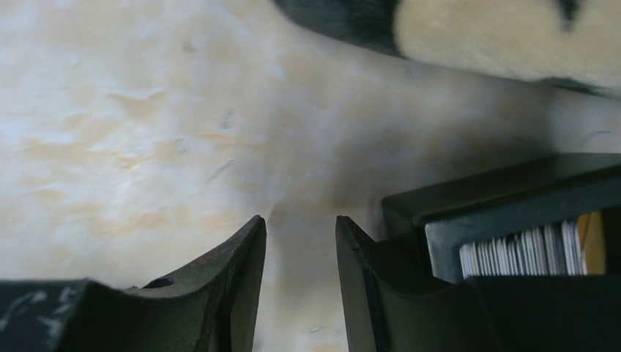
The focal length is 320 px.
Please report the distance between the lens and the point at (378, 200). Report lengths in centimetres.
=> roughly 16.1 cm
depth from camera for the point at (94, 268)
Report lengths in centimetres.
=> roughly 15.7 cm
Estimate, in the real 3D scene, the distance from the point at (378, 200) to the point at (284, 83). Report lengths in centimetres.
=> roughly 7.4 cm
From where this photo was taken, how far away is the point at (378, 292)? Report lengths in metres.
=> roughly 0.070 m
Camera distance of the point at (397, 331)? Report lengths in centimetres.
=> roughly 5.5 cm
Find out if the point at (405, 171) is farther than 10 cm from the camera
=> yes
